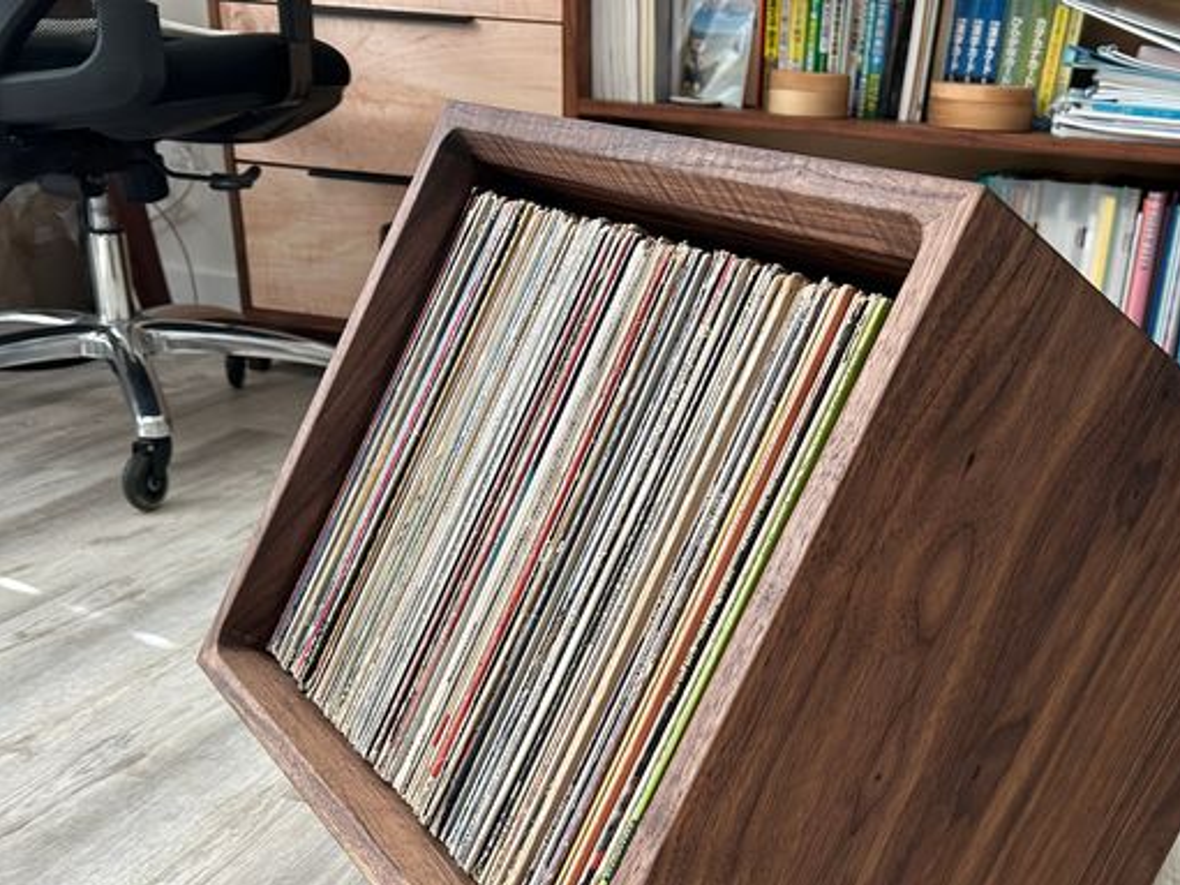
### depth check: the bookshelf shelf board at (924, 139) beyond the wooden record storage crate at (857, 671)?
Yes.

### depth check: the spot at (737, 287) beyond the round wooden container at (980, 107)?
No.

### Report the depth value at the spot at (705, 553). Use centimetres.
110.3 centimetres.

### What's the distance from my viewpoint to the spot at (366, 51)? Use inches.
96.1 inches.

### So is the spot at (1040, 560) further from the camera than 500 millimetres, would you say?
Yes.

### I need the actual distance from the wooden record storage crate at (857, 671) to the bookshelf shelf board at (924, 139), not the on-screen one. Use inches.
55.0 inches.

